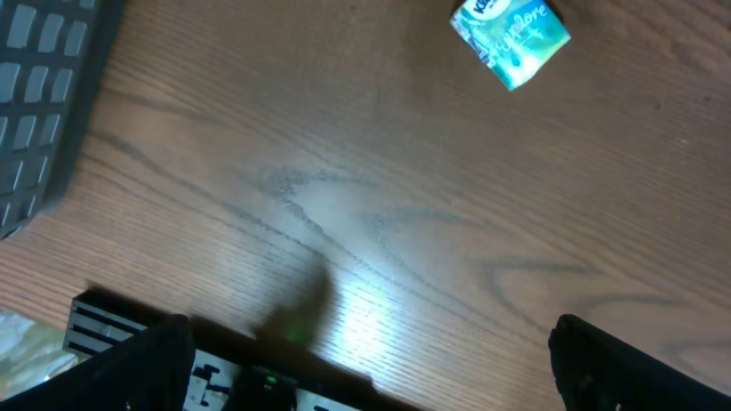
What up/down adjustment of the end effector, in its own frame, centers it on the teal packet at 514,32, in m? Move the gripper 0.068 m up.
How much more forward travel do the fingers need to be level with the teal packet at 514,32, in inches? 8.9 in forward.
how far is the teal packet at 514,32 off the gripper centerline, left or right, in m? From here, 0.107 m to the right.
